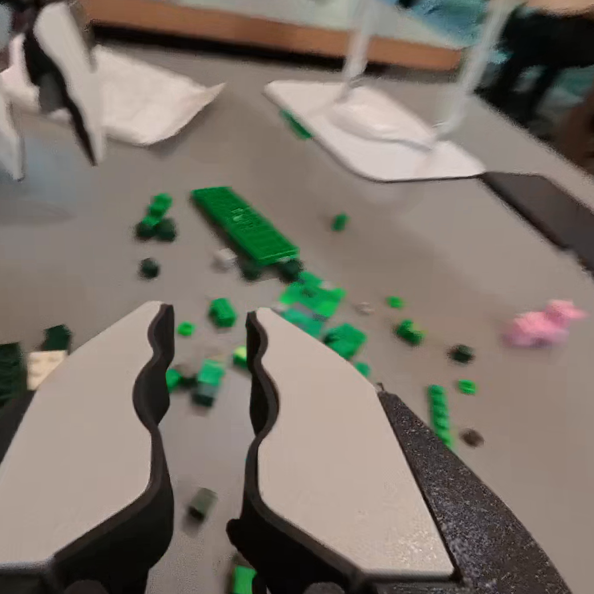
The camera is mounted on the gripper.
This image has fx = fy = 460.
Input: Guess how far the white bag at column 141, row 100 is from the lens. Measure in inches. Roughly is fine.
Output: 18 in
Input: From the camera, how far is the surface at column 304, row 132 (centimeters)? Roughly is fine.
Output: 51 cm
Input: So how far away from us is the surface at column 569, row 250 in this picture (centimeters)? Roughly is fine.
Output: 47 cm
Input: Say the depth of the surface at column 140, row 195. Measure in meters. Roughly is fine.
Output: 0.34 m
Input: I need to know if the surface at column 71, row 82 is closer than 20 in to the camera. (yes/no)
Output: yes
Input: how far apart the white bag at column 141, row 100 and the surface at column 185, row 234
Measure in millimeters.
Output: 218 mm
